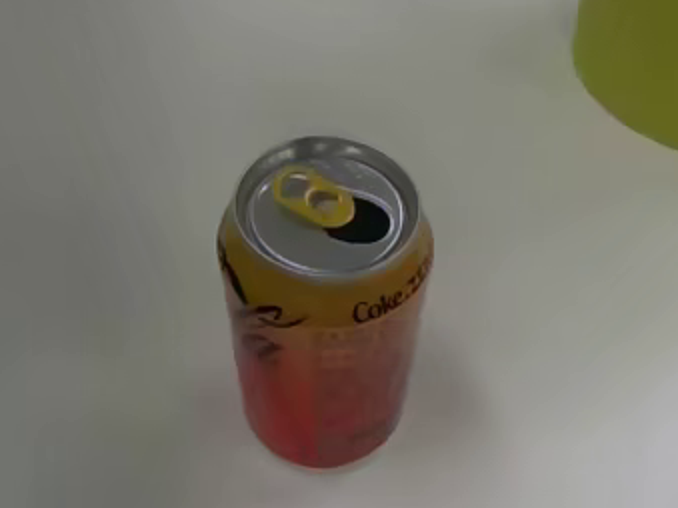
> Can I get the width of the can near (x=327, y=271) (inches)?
Around 2.4 in across.
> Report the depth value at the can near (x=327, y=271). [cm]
21.7 cm.
